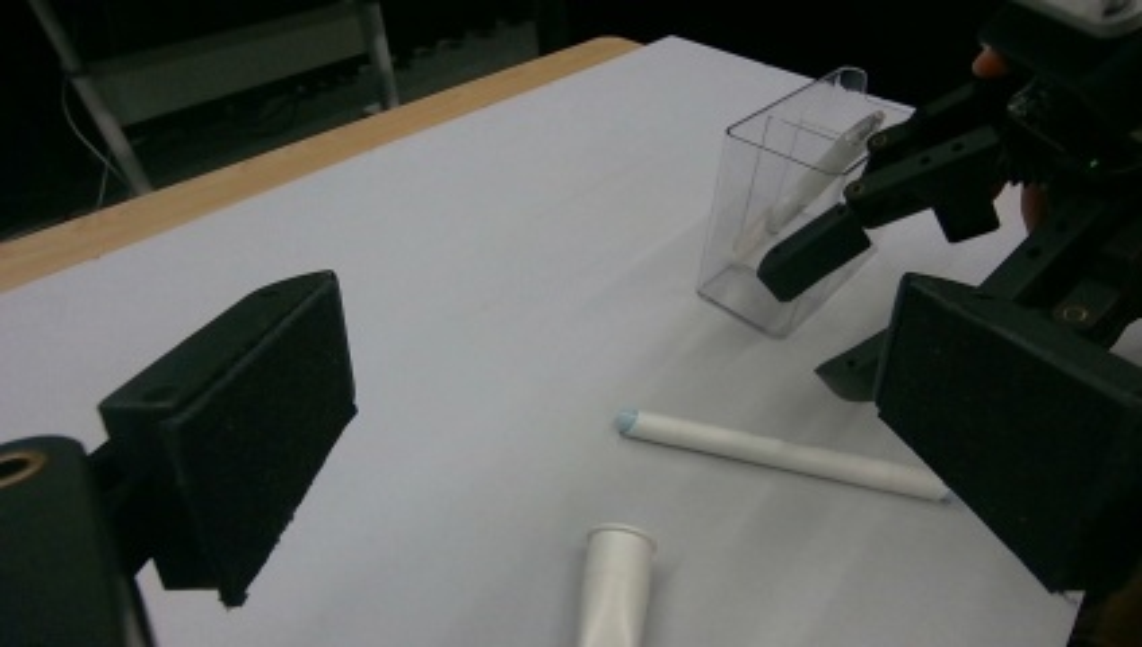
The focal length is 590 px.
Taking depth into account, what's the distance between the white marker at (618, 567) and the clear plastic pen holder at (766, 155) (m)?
0.191
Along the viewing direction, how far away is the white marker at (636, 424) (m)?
0.272
